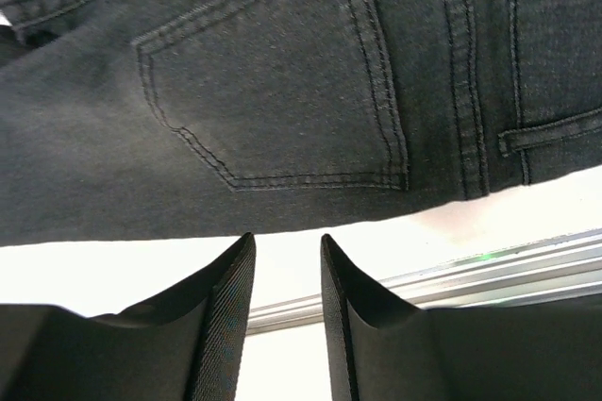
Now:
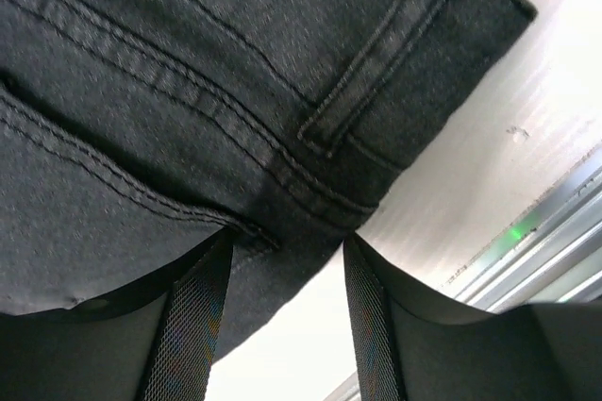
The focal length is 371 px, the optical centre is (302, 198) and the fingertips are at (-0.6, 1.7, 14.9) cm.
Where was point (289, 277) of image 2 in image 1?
[394, 210]
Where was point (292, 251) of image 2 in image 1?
[420, 196]
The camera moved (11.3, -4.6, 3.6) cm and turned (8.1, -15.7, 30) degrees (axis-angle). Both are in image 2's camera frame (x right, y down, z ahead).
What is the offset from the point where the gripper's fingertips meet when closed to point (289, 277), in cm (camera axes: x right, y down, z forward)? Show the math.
Match in image 1: (394, 210)
Lens distortion: small
Corrected for the turn = (394, 210) rotated by (-8.1, 15.7, -30) degrees = (516, 183)
Disparity in x = 516 - 289 = 227 px
Pixels from centre = 516 - 302 = 214 px
Depth = (focal length * move right - pixels from centre * move ahead) / disparity = (371 * 11.3 - 214 * 3.6) / 227 = (4192.3 - 770.4) / 227 = 3421.9 / 227 = 15.1 cm
Right of the camera = (x - centre x) * depth / focal length = (289 - 302) * 15.1 / 371 = -0.5 cm
Down from the camera = (y - centre y) * depth / focal length = (277 - 198) * 15.1 / 371 = 3.2 cm
Offset = (right, down, depth) - fingertips = (-0.5, 3.2, 15.1) - (-0.6, 1.7, 14.9) = (0.1, 1.5, 0.2) cm
Between the fingers? maybe
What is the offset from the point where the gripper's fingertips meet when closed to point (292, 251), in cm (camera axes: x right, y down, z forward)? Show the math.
Match in image 1: (420, 196)
Lens distortion: small
Corrected for the turn = (420, 196) rotated by (-8.1, 15.7, -30) degrees = (535, 154)
Disparity in x = 535 - 292 = 243 px
Pixels from centre = 535 - 302 = 233 px
Depth = (focal length * move right - pixels from centre * move ahead) / disparity = (371 * 11.3 - 233 * 3.6) / 243 = (4192.3 - 838.8) / 243 = 3353.5 / 243 = 13.8 cm
Right of the camera = (x - centre x) * depth / focal length = (292 - 302) * 13.8 / 371 = -0.4 cm
Down from the camera = (y - centre y) * depth / focal length = (251 - 198) * 13.8 / 371 = 2.0 cm
Offset = (right, down, depth) - fingertips = (-0.4, 2.0, 13.8) - (-0.6, 1.7, 14.9) = (0.2, 0.3, -1.1) cm
Between the fingers? yes
